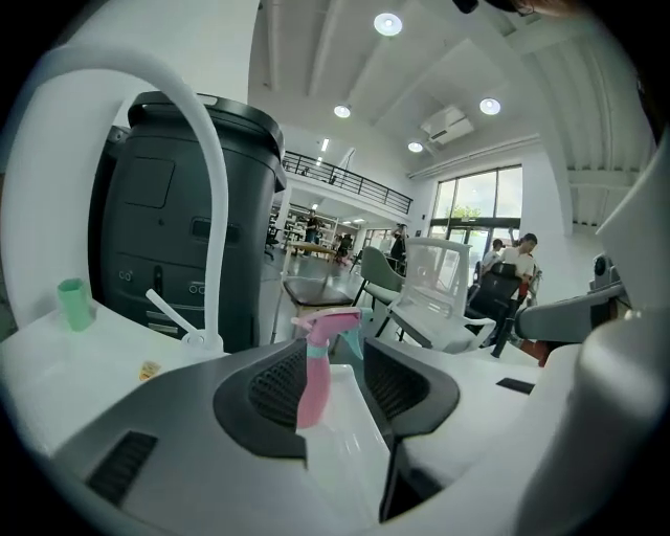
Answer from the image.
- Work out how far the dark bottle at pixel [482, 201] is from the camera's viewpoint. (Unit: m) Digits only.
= Can't see any dark bottle
- Give the pixel coordinates of the spray bottle.
= [314, 369]
